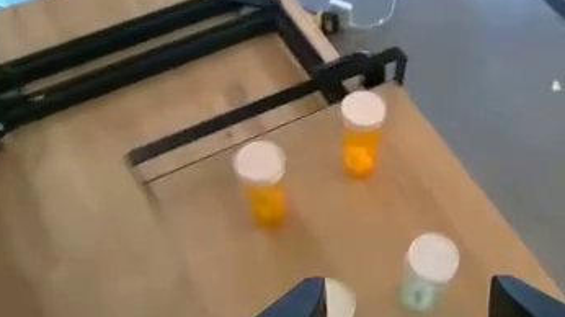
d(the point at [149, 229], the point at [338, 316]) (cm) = 31.2
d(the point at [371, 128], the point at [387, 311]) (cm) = 11.0
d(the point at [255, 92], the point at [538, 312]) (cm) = 54.0
